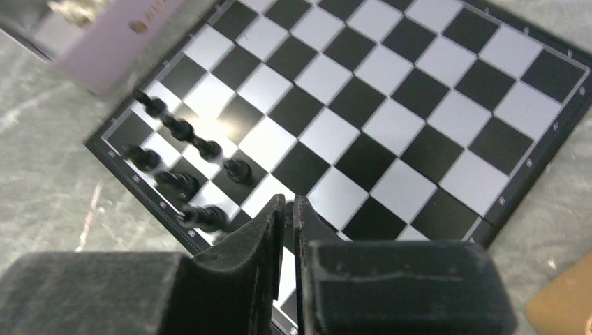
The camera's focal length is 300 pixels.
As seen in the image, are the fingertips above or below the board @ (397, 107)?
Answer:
Below
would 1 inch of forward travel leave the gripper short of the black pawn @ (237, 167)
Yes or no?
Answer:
Yes
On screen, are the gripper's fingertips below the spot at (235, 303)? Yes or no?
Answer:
No
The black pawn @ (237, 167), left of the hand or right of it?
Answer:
left
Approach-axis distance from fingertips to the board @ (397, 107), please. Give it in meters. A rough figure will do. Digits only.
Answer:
0.09
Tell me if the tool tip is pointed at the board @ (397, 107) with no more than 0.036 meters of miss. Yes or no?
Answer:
No
